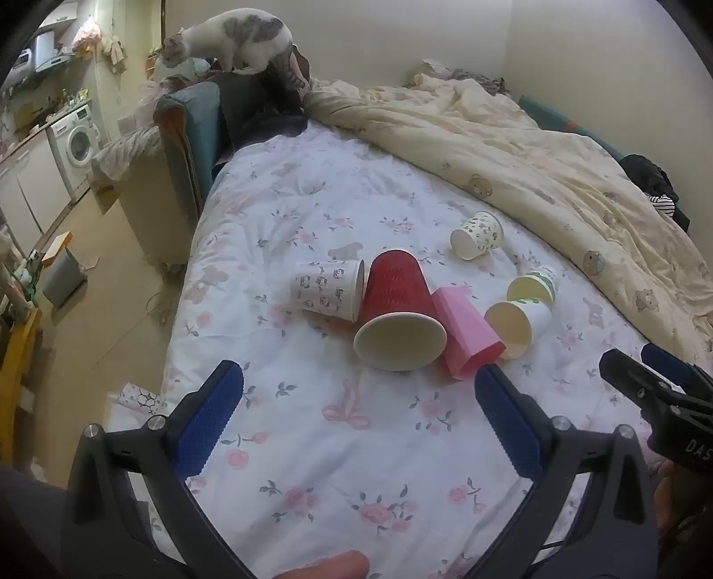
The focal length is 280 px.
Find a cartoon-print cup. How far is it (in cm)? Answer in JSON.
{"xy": [327, 290], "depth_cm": 27.8}
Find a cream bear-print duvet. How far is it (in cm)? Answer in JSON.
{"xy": [512, 147], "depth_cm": 69.4}
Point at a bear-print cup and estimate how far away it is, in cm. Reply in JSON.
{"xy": [477, 235], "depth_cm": 38.4}
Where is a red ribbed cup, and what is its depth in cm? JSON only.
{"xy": [398, 311], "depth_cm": 23.0}
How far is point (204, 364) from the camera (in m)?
0.238
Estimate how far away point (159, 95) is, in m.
0.493
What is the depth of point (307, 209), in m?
0.446
